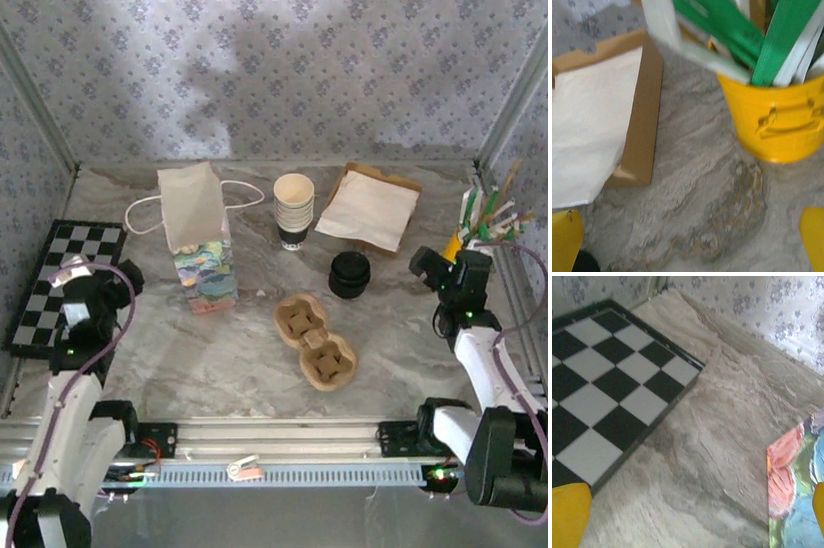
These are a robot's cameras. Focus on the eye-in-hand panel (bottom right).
How far into the scene is the colourful painted bag at (823, 469), counting from the camera? No need to be exact. Say it as you would aloud. twenty-two centimetres
How far must the jaws travel forward to reach the level of the black-and-white checkerboard at (576, 389)? No need to be exact. Say it as you would aloud. fifteen centimetres
Tell me which way, left or right, the TCP should go for the black-and-white checkerboard at (576, 389). left
is the colourful painted bag at (823, 469) more right than the gripper fingers
(yes/no) yes
